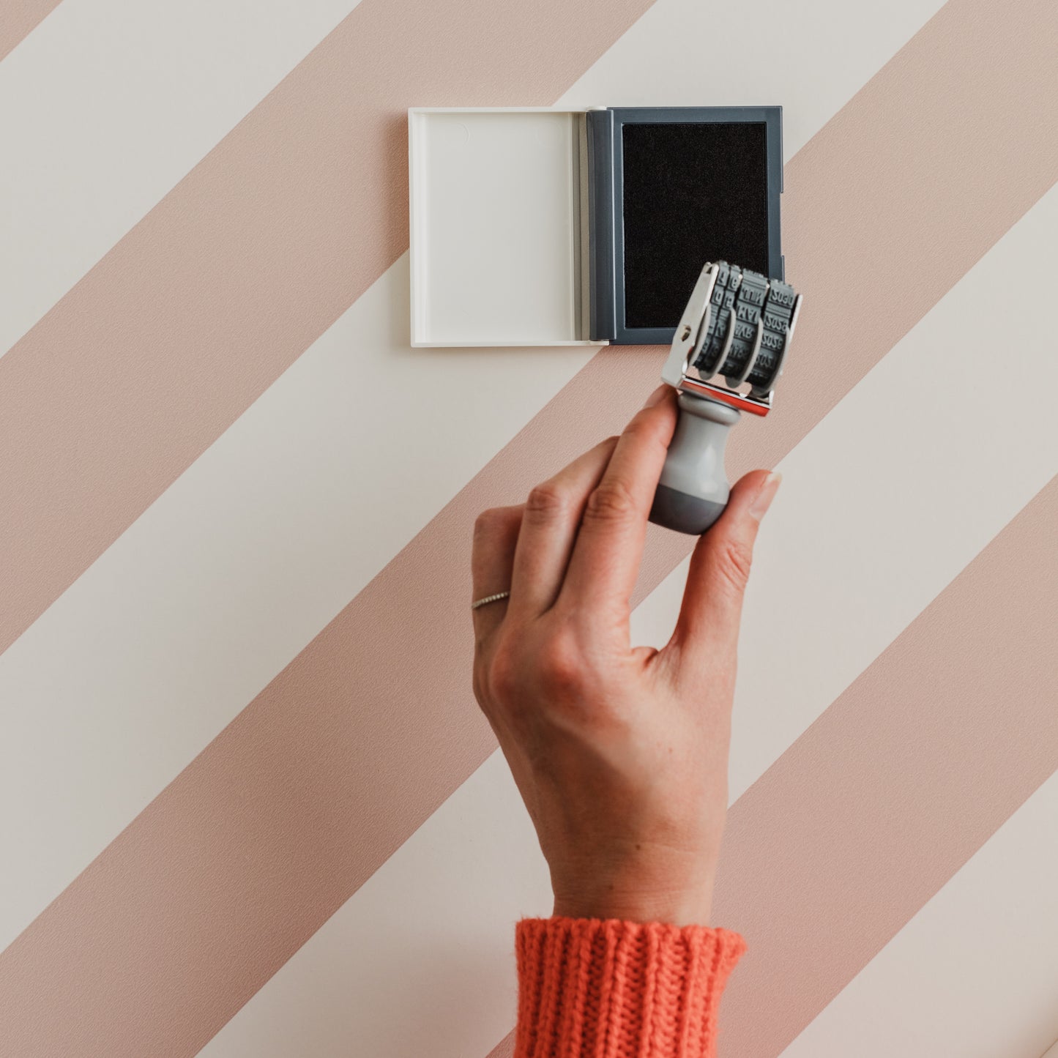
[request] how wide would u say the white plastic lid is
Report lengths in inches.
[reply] 2.6 inches.
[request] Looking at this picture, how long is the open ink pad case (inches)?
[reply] 5.5 inches.
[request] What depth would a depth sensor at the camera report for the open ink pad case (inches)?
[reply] 18.5 inches.
